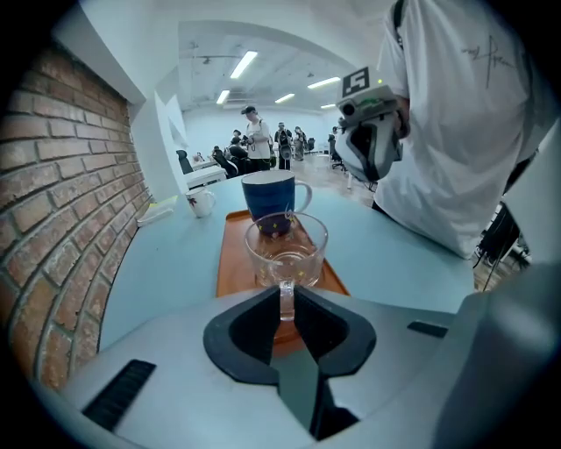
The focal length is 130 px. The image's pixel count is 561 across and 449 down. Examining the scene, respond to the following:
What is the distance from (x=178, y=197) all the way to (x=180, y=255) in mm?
583

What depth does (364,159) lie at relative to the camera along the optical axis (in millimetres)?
132

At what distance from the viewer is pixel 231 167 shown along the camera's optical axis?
260.7 cm

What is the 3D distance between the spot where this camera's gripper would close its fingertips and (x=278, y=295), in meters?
0.020

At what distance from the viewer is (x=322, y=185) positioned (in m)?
2.848

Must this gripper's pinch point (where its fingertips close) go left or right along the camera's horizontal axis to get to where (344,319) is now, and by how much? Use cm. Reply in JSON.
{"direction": "right", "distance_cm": 2.4}

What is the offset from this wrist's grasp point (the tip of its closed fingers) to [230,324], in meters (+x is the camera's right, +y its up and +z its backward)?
(-0.034, 0.002, 0.056)

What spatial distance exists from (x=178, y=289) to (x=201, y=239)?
153 mm

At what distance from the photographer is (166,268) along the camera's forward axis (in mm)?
244

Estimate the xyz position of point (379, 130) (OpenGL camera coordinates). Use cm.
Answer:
(12.4, 11.8, -12.6)

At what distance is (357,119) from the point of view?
0.153 metres

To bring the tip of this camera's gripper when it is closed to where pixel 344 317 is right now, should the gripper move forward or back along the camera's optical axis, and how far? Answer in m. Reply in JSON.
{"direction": "back", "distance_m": 0.052}

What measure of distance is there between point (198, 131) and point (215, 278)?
573.5cm

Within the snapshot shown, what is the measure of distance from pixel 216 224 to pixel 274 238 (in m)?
0.275

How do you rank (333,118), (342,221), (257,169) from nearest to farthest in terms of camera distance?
(342,221) → (257,169) → (333,118)

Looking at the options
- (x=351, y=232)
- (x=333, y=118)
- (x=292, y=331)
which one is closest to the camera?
(x=292, y=331)

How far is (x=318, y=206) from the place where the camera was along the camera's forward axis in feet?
1.424

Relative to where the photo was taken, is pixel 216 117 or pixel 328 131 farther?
pixel 328 131

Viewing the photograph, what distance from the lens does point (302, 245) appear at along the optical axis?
18.6 centimetres

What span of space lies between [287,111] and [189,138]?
13.419 feet

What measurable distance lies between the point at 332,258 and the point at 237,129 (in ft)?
19.960

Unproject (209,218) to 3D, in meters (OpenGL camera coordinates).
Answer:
(-0.250, 0.013, -0.421)

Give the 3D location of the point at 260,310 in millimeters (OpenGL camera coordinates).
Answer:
(-15, -57, -77)

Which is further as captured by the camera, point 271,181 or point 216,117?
point 216,117

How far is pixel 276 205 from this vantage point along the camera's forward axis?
16.6cm

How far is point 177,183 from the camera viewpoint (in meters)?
0.733

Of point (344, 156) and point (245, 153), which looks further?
point (245, 153)
